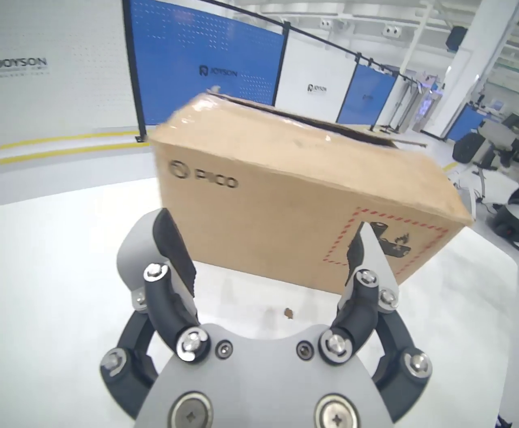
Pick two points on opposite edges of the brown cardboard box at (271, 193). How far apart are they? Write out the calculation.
Actual size ≈ 28.8 cm
Opposite edges: (156, 164), (450, 238)
Size in pixels = √((450 − 156)² + (238 − 164)²) = 303 px
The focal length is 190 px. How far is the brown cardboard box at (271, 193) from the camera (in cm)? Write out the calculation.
Depth = focal length × actual size ÷ size in pixels = 190 × 28.8 ÷ 303 = 18.1 cm
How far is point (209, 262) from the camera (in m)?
0.26
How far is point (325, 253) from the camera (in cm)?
21.6
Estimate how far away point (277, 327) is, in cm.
21.8
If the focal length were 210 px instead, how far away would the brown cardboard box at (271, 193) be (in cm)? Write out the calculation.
Depth = focal length × actual size ÷ size in pixels = 210 × 28.8 ÷ 303 = 20.0 cm
